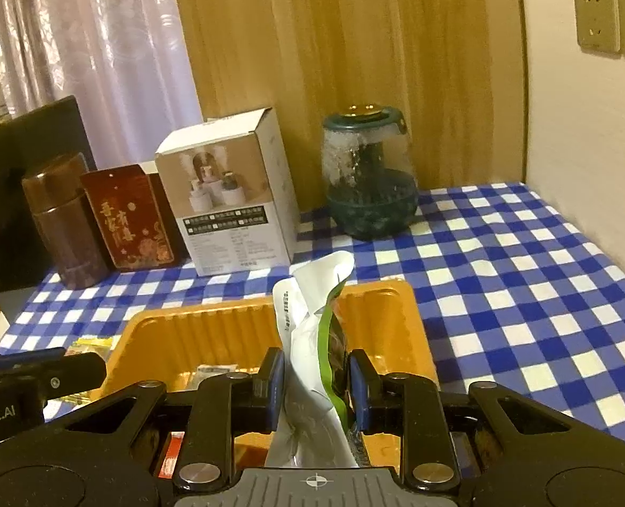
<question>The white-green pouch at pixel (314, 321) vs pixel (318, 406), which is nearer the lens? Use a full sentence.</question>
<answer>Comparing the white-green pouch at pixel (314, 321) with pixel (318, 406), the nearer to the camera is pixel (318, 406).</answer>
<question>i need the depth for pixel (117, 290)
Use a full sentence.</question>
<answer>The camera is separated from pixel (117, 290) by 53.6 cm.</answer>
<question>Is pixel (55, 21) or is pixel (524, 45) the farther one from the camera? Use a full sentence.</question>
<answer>Of pixel (55, 21) and pixel (524, 45), the more remote from the camera is pixel (55, 21).</answer>
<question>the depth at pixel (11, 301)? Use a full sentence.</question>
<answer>The estimated depth of pixel (11, 301) from the camera is 81.8 cm.</answer>
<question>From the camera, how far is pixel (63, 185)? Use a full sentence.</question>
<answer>The distance from the camera to pixel (63, 185) is 49.7 cm.</answer>
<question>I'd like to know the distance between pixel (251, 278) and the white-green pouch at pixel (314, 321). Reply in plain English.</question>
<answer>Straight-line distance, pixel (251, 278) to the white-green pouch at pixel (314, 321): 38.3 cm.</answer>
